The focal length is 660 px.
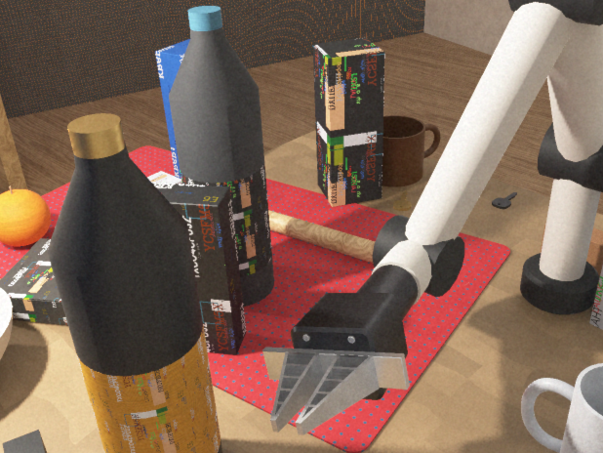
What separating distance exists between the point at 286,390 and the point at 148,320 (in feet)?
0.317

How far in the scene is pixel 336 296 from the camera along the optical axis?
496 mm

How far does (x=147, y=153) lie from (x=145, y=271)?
737 mm

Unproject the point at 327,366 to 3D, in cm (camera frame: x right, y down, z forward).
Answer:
(1.7, 9.5, 44.9)

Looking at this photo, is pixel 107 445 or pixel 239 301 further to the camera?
pixel 239 301

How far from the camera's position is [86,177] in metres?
0.386

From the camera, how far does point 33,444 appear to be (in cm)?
54.4

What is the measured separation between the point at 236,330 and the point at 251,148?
0.180 meters

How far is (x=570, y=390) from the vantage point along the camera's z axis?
49.2cm

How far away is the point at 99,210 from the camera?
1.265 ft

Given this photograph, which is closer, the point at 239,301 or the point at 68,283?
the point at 68,283

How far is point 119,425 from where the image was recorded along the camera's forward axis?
0.453 meters

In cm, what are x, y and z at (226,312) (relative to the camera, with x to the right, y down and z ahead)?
(-7.2, 8.3, 63.7)

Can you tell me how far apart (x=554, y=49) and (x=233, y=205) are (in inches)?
12.96

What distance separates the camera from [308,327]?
455 millimetres

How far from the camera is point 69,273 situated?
15.45 inches

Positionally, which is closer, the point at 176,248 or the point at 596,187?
the point at 176,248
